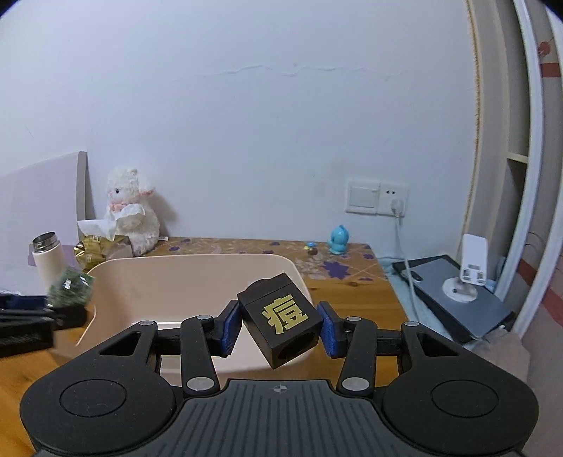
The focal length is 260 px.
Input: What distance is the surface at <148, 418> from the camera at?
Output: approximately 0.042 meters
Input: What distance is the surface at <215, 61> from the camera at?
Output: approximately 0.526 meters
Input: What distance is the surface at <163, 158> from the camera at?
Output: approximately 0.635 meters
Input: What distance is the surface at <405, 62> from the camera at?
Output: approximately 0.491 meters
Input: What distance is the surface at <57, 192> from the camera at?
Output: approximately 0.614 meters
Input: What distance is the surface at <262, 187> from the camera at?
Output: approximately 0.658 meters
